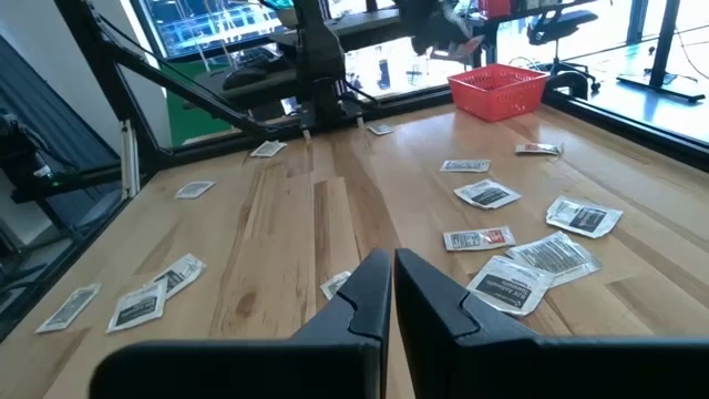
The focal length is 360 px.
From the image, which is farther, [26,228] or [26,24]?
[26,228]

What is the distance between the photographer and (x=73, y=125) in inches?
99.24

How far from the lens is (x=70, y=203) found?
2489 millimetres

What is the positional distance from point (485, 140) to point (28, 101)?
2868 millimetres

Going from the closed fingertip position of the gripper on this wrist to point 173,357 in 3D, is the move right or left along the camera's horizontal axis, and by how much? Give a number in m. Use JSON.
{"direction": "left", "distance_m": 0.029}

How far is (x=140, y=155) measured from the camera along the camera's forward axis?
67.7cm

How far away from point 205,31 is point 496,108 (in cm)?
344.6

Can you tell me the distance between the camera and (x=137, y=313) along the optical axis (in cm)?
34.3

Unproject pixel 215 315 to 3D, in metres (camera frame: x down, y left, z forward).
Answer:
(0.103, 0.132, 0.321)

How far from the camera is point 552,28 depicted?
8.820 feet

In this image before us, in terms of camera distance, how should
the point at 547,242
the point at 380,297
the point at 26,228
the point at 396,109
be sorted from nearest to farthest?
the point at 380,297
the point at 547,242
the point at 396,109
the point at 26,228

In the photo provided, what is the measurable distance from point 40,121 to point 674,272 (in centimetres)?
307.4

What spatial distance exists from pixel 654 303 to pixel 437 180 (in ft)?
0.84

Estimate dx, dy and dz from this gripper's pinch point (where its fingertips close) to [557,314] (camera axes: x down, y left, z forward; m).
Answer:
(0.062, -0.128, 0.145)

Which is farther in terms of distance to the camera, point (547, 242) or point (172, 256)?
point (172, 256)

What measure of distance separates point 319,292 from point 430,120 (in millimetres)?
431

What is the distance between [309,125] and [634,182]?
1.704ft

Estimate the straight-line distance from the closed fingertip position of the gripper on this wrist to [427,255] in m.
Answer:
0.24

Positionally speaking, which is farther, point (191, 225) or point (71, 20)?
point (71, 20)

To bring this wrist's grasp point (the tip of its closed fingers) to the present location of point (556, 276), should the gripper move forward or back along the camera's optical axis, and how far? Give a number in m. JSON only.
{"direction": "forward", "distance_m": 0.174}

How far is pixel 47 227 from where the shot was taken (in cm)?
270.3

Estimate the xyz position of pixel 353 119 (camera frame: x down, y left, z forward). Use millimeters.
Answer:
(-157, 16, 695)

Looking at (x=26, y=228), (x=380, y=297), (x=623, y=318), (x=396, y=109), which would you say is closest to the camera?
(x=380, y=297)

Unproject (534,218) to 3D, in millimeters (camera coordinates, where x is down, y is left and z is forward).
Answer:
(18, -169, 352)

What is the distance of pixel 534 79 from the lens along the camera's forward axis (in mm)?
564

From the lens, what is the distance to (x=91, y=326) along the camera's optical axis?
340mm

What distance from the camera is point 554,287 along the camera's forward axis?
27.4 cm
